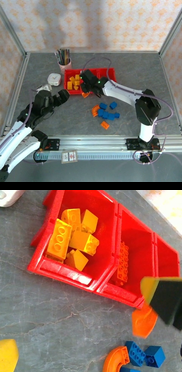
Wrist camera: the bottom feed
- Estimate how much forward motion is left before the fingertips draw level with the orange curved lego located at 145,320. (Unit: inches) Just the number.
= 4.7
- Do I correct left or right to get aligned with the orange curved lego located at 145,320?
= right
